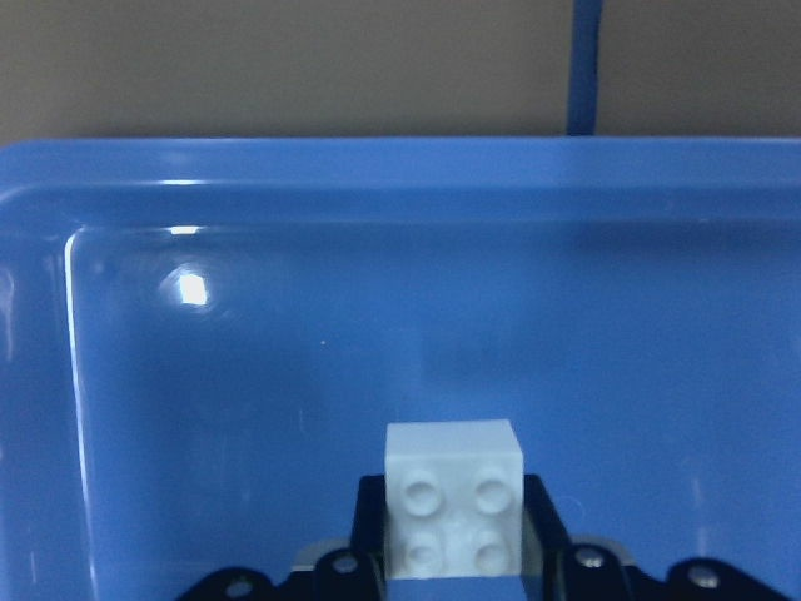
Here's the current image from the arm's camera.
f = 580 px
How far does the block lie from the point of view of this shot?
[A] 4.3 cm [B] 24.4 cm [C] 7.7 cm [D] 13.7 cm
[D]
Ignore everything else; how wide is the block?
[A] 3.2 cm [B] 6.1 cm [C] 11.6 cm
[A]
